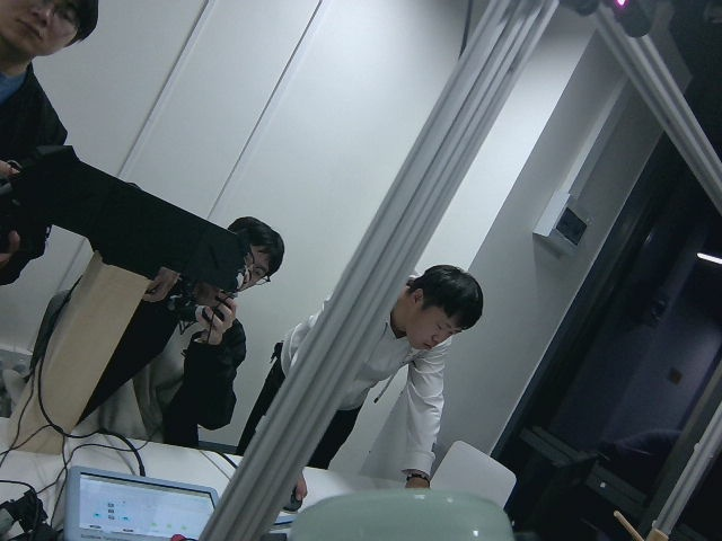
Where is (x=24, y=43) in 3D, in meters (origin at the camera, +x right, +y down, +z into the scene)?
(-0.707, -0.483, 1.092)

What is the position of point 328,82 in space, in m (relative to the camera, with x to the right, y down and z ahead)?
(-0.159, -0.926, 2.544)

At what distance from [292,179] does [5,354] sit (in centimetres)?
145.0

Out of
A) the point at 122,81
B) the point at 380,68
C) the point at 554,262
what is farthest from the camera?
the point at 554,262

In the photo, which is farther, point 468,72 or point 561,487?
point 561,487

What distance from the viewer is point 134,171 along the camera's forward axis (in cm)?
220.6

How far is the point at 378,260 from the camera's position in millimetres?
539

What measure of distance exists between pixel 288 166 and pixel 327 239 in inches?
18.07

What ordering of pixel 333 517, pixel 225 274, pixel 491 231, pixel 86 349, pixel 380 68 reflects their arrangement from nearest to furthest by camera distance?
pixel 333 517 → pixel 86 349 → pixel 225 274 → pixel 491 231 → pixel 380 68

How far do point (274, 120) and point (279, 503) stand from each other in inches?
84.59

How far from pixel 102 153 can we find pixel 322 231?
1100 mm

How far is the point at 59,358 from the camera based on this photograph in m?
0.983

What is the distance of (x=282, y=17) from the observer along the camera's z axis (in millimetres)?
2336

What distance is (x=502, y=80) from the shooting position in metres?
0.551

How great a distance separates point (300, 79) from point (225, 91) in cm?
37.0

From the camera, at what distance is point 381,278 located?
0.543 m

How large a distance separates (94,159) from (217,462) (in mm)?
1437

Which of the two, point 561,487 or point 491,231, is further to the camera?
point 491,231

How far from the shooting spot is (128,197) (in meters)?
0.957

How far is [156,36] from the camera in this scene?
210.3 centimetres

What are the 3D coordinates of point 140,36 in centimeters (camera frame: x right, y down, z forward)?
(-87.6, -94.0, 207.4)

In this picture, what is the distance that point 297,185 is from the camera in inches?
103.34
